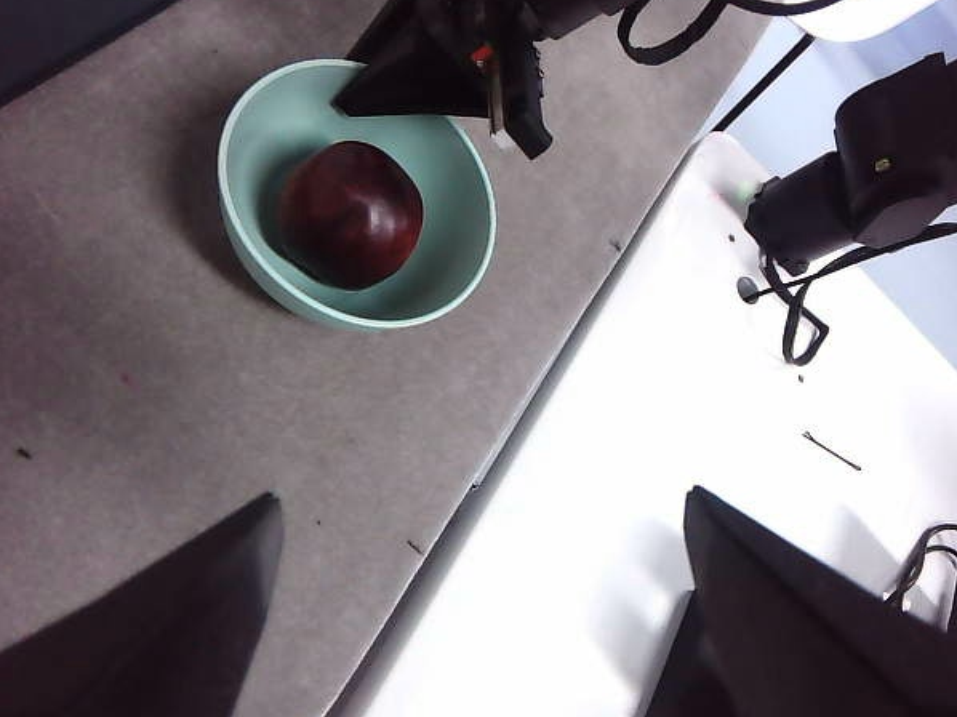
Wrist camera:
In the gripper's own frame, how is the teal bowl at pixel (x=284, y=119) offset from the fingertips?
9.0cm left, 4.8cm up, 23.0cm forward

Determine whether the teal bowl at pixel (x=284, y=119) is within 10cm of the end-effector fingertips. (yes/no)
No

